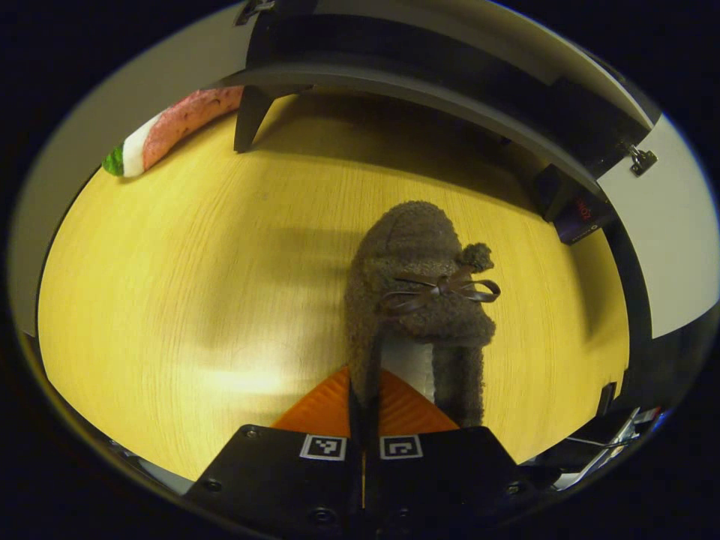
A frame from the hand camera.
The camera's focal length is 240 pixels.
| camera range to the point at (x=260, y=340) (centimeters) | 14.7 |
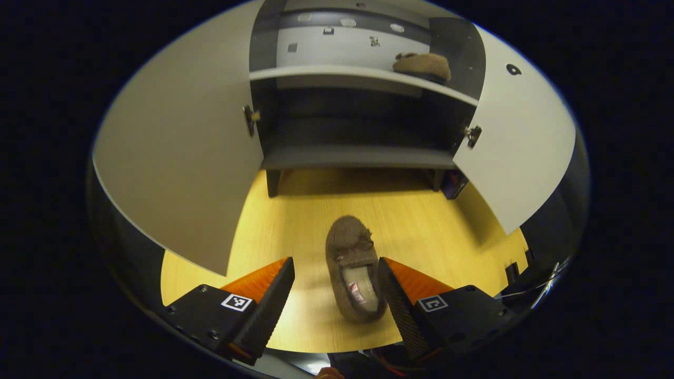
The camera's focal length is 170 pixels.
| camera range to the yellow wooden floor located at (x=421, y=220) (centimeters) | 32.5 |
